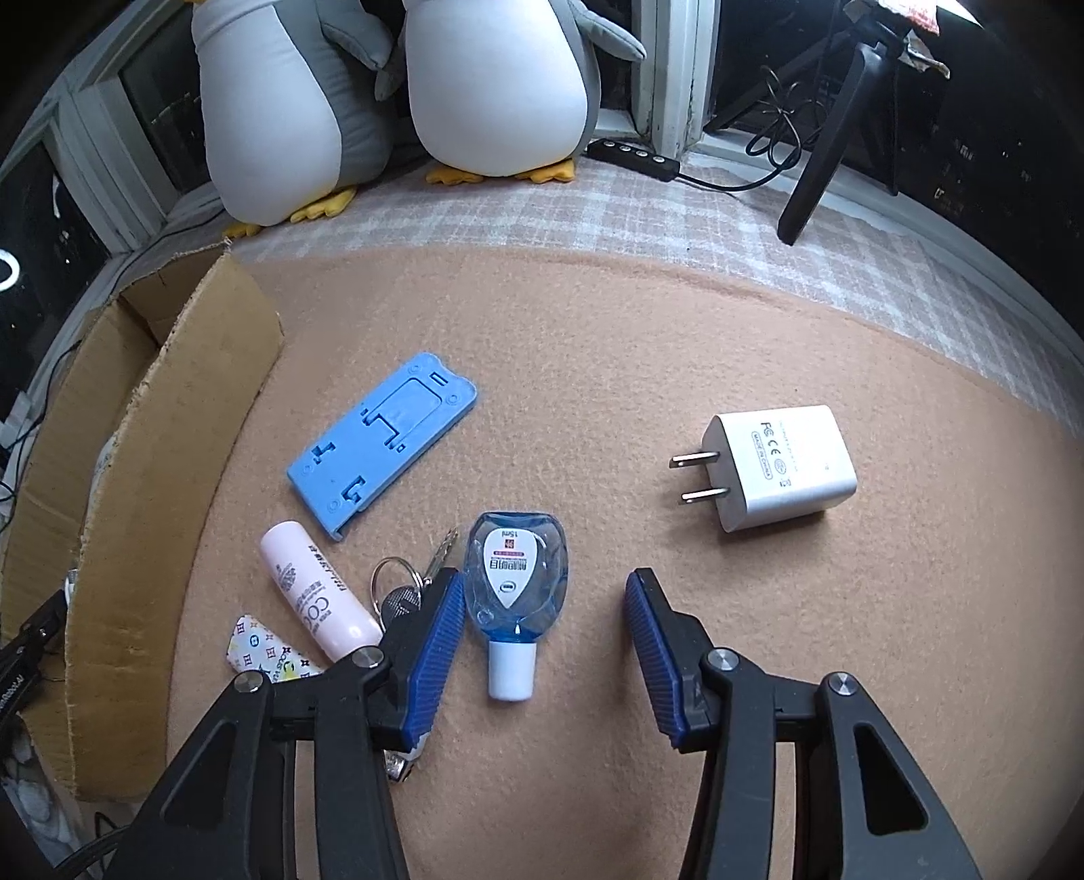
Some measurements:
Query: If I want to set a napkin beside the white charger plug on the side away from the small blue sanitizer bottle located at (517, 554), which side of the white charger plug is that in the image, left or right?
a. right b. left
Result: a
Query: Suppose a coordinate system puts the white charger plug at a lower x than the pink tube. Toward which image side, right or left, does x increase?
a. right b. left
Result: b
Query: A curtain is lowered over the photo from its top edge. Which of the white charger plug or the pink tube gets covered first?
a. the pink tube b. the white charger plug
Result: b
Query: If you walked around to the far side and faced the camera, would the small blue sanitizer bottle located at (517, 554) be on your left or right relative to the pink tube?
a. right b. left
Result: b
